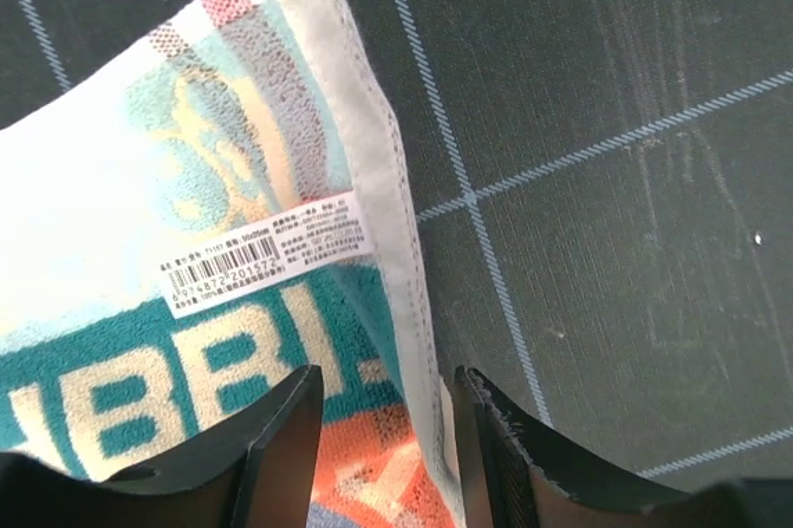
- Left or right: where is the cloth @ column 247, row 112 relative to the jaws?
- left
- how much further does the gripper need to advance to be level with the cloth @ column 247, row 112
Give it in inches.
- around 2.5in
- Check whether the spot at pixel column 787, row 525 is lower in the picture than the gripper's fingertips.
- yes
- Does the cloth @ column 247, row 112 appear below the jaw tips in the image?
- no
